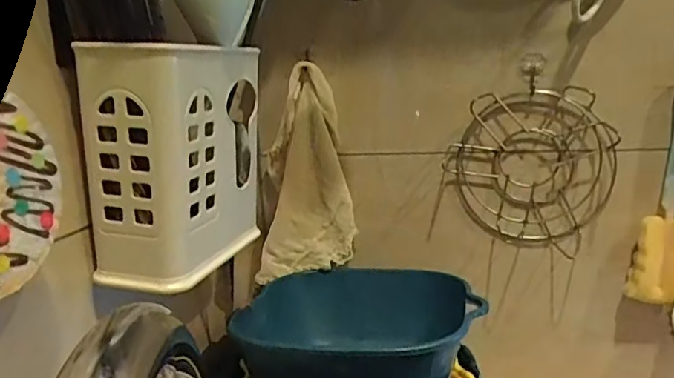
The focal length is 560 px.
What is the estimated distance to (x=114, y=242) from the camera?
1.216 ft

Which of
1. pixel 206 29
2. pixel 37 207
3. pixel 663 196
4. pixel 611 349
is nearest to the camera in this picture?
pixel 37 207

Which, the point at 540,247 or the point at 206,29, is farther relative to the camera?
the point at 540,247

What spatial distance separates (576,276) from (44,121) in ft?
1.713

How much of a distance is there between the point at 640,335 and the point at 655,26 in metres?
0.320

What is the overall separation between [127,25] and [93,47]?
0.027 meters

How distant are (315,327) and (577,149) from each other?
0.327 meters

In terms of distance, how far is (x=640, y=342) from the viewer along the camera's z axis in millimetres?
593

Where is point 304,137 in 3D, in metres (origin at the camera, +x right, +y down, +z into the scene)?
(-0.035, -0.055, 0.603)

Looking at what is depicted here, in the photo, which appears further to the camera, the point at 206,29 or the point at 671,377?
the point at 671,377

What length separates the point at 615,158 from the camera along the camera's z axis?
54.7 cm

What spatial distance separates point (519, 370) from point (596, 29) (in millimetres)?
372

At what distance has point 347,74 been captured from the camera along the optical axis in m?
0.678

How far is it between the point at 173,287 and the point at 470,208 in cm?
34.4

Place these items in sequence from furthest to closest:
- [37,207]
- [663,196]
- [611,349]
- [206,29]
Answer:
[611,349] → [663,196] → [206,29] → [37,207]

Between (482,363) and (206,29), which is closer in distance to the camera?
(206,29)

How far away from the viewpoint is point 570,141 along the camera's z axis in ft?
1.841

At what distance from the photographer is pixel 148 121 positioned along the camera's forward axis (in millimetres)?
345

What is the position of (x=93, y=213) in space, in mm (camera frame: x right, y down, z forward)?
(-161, 16, 371)

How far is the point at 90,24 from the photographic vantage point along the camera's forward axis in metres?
0.339

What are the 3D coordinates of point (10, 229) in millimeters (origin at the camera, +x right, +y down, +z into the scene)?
(-159, 20, 272)

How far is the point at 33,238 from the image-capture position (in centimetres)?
28.3

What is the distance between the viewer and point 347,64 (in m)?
0.667
